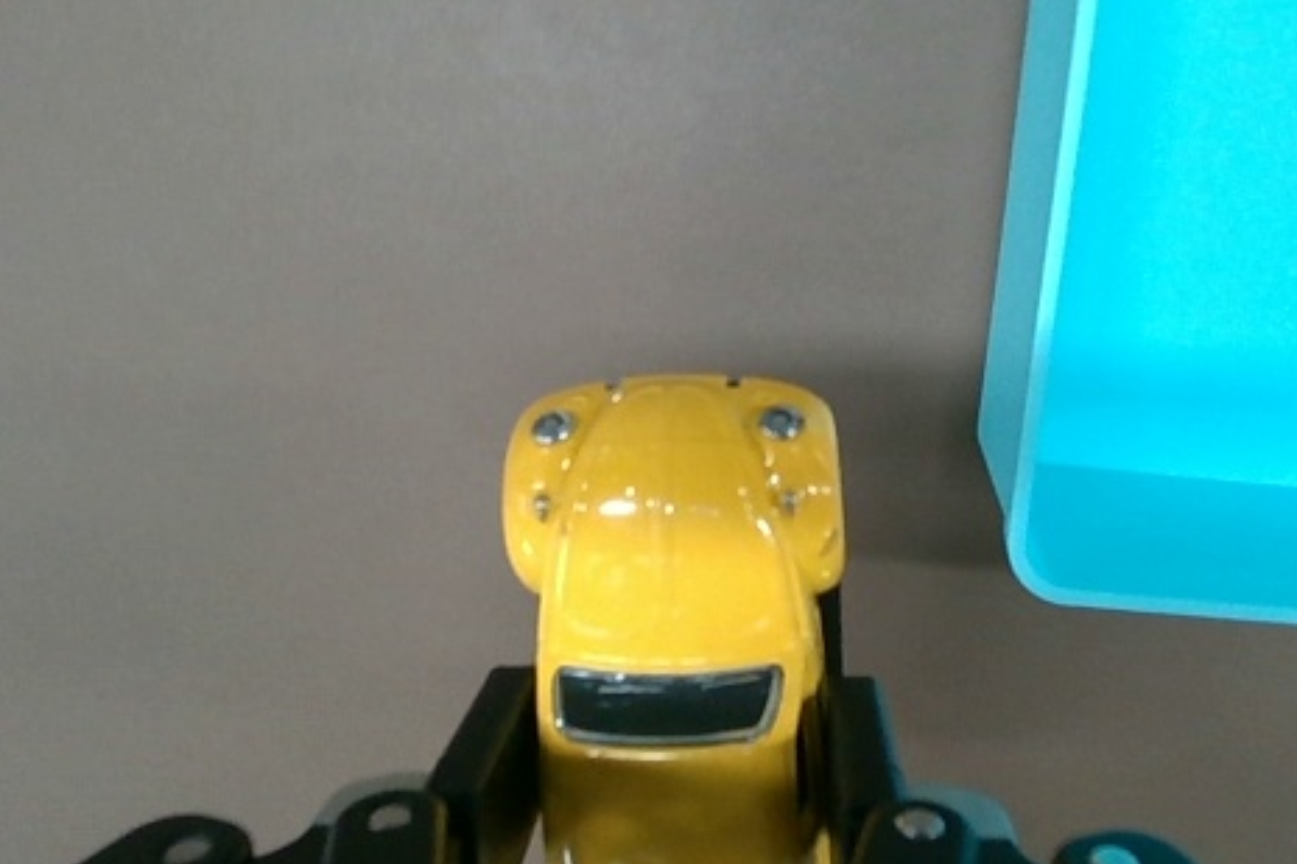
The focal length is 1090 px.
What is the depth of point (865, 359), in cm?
33.9
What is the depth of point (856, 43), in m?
0.33
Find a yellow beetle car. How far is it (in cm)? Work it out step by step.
Pixel: (675, 535)
Edge pixels: (539, 701), (816, 695)
Size in the image = √((816 − 539)² + (701 − 695)²) = 277 px
Physical size ≈ 3.6 cm
Depth = focal length × physical size ÷ size in the image = 1090 × 3.6 ÷ 277 = 14.2 cm
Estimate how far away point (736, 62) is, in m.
0.33
